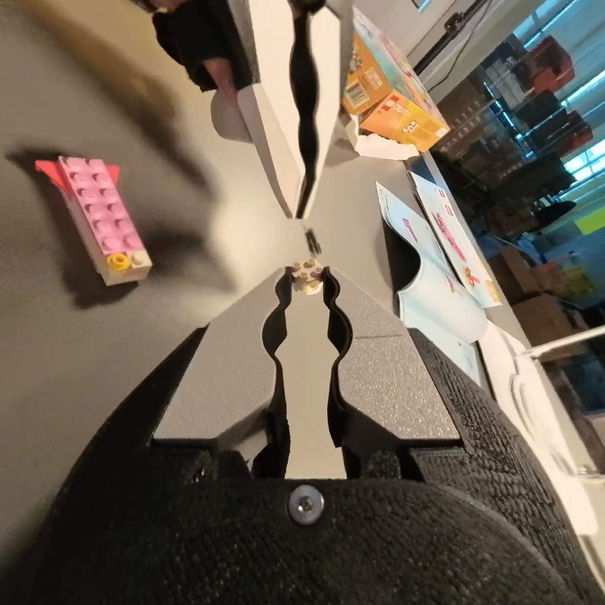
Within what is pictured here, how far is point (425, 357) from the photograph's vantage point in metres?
0.08

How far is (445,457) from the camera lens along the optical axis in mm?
60

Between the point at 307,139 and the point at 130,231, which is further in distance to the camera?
the point at 307,139

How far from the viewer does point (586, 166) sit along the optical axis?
4.38 m

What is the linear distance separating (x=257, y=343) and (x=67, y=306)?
0.282 feet

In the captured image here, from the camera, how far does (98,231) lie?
12.3 centimetres

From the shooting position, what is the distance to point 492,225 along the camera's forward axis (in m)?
3.97

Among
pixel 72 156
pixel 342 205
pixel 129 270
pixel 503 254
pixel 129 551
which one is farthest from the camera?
pixel 503 254

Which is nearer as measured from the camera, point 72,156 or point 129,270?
point 129,270

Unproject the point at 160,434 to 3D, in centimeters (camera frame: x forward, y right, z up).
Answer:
(6.6, -3.1, -2.8)

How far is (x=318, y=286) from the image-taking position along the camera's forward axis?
14.5cm

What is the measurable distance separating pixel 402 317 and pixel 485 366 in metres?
0.15

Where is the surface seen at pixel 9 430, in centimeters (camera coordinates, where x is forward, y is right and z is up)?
(9.8, -9.2, -4.0)

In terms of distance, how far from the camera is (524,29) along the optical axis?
3.07m

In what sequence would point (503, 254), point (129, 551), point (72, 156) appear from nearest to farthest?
point (129, 551) → point (72, 156) → point (503, 254)

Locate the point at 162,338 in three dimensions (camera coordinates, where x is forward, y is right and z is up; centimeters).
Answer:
(13.7, -6.3, -1.6)

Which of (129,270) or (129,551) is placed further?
(129,270)

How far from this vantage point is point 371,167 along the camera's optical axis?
383 millimetres

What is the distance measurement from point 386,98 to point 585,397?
4155mm

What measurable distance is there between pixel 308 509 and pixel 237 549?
0.55 inches

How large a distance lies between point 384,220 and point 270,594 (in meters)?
0.34

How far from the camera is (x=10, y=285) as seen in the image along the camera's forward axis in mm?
113

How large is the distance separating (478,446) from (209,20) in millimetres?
179
